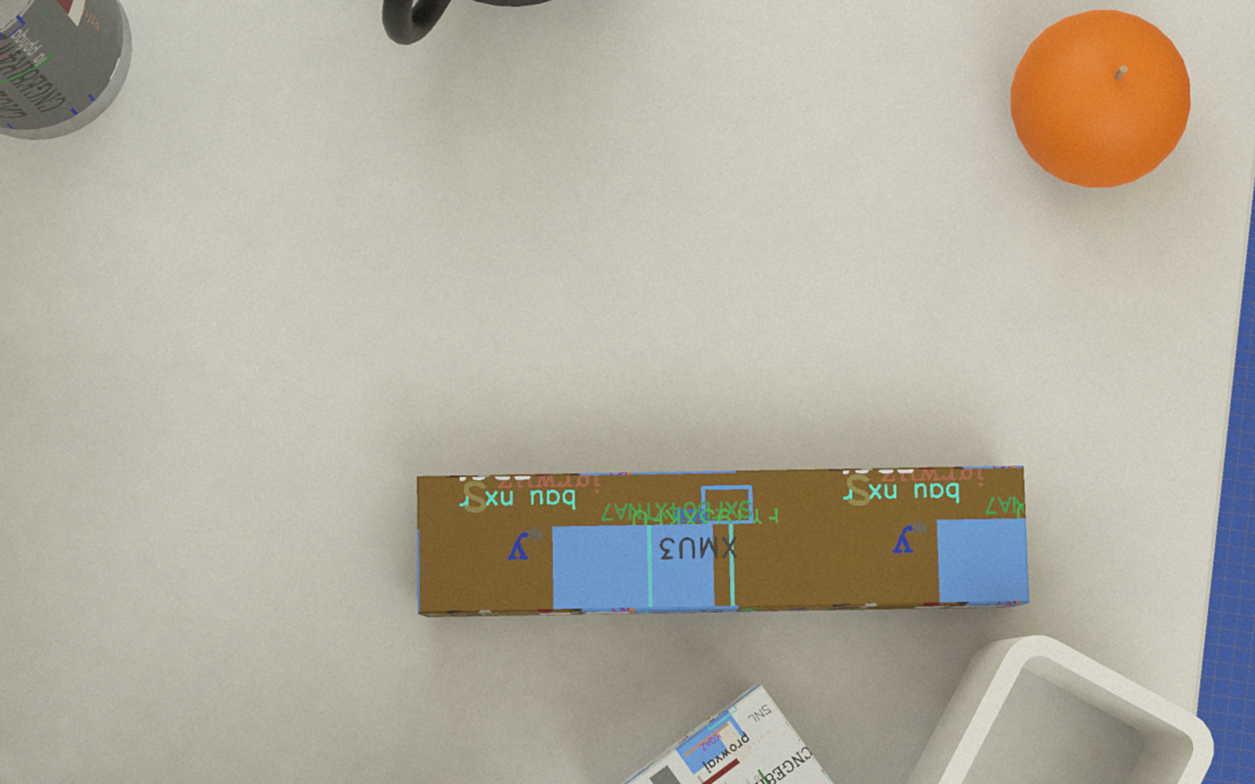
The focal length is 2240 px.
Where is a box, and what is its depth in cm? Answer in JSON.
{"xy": [722, 541], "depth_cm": 75.0}
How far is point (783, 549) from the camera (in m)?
0.750
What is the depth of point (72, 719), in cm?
78.0
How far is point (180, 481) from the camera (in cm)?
79.1
